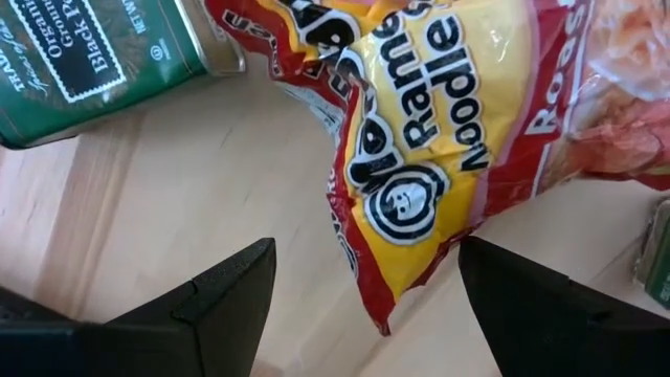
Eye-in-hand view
1. what correction lines the end effector up with the packet @ column 483, row 98? horizontal and vertical
Roughly is fine.
right: 2 centimetres, then up: 5 centimetres
